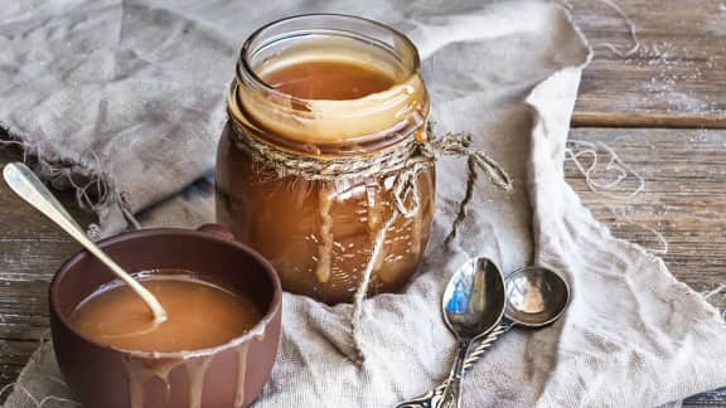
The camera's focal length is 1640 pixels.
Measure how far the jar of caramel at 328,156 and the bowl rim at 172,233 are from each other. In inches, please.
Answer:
2.9 inches.
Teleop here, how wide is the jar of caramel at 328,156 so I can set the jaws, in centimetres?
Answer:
9.1 centimetres.
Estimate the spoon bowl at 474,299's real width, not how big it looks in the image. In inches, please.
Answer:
1.1 inches.
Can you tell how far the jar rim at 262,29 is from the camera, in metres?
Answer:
0.737 metres.
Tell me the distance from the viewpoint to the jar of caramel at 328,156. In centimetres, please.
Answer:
70.1 centimetres.
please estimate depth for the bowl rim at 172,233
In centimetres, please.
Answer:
68.4 centimetres.
